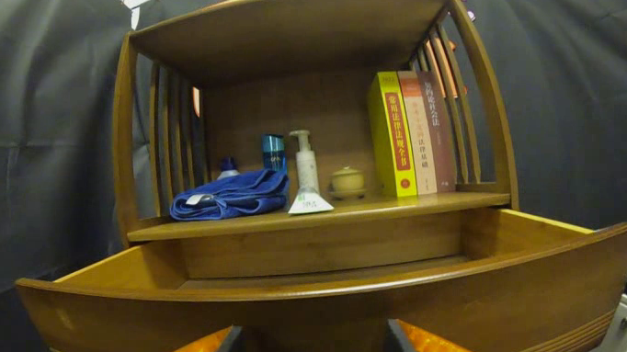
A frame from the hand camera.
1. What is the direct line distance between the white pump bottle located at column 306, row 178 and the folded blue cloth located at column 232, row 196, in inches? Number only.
9
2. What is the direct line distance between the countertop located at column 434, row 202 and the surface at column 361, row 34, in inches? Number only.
16
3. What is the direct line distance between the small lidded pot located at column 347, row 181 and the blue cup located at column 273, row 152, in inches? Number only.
7
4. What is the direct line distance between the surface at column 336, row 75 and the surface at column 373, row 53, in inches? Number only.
4
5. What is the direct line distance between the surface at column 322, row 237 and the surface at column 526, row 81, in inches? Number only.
51
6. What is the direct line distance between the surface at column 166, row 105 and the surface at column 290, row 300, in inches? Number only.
22
